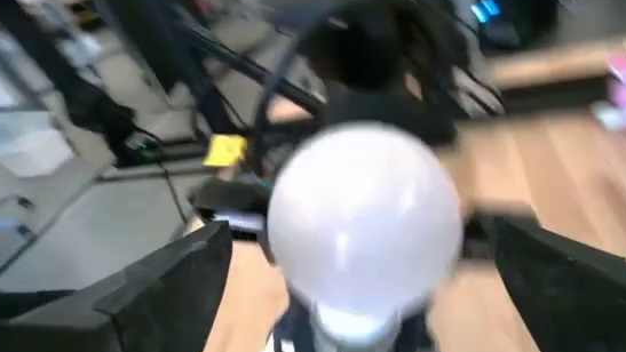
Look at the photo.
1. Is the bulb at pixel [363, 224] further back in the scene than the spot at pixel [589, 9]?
no
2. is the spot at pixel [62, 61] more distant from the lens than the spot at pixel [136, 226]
no
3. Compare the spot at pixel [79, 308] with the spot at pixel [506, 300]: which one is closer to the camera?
spot at pixel [79, 308]
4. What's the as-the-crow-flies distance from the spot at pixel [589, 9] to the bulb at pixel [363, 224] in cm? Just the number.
289.5
